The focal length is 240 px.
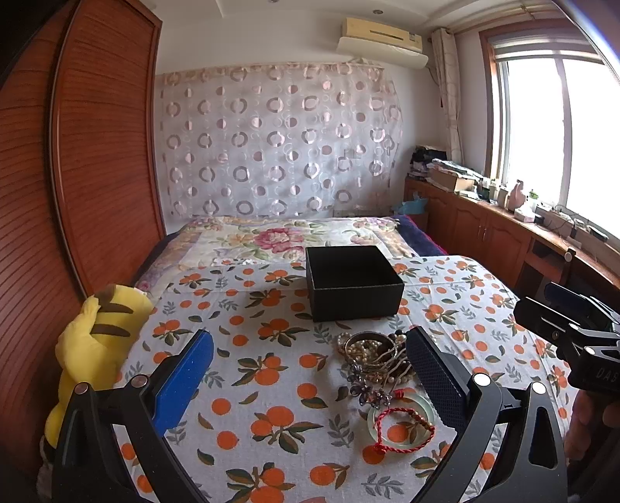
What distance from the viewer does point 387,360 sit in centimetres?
24.4

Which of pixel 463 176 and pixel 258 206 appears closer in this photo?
pixel 463 176

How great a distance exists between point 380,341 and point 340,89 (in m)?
2.217

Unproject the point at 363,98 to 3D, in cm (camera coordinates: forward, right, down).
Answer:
(177.7, 49.5, -152.4)

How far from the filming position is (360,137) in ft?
6.408

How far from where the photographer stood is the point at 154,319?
31.1 cm

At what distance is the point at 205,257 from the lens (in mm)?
1016

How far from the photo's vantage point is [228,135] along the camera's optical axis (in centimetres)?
180.6

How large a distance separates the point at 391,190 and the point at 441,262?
6.415ft

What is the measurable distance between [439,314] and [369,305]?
0.126m

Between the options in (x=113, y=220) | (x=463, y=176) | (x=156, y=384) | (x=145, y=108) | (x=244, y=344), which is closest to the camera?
(x=156, y=384)

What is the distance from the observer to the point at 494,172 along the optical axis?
4.849 feet

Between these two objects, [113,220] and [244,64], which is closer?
[113,220]

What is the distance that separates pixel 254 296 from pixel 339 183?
1.992m

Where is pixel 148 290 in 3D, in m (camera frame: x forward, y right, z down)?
(0.703, -0.569, 0.096)

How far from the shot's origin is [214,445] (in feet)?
0.531

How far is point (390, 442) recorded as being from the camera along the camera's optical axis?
0.168 metres

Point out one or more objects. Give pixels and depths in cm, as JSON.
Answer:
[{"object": "orange-print tablecloth", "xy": [271, 426], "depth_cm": 18.9}]
